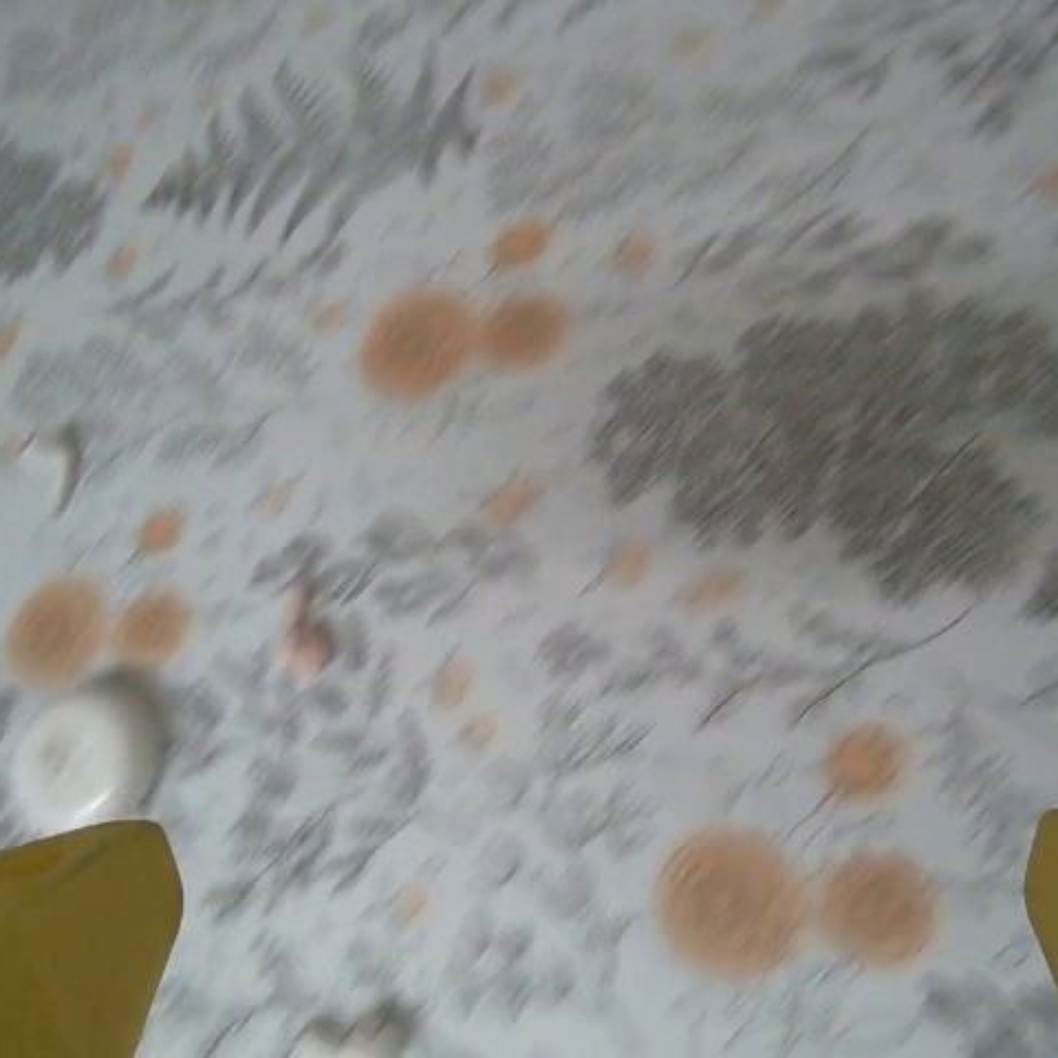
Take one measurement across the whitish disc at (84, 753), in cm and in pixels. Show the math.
Real size ≈ 5.2 cm
Opposite edges: (10, 770), (167, 735)
Apparent size = √((167 − 10)² + (770 − 735)²) = 161 px
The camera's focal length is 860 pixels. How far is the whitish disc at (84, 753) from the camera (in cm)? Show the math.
Depth = focal length × real size ÷ apparent size = 860 × 5.2 ÷ 161 = 27.8 cm
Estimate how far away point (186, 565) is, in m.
0.317
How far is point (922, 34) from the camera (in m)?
0.320
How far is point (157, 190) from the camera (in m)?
0.383
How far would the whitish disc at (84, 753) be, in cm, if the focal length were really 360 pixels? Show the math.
Depth = focal length × real size ÷ apparent size = 360 × 5.2 ÷ 161 = 11.6 cm
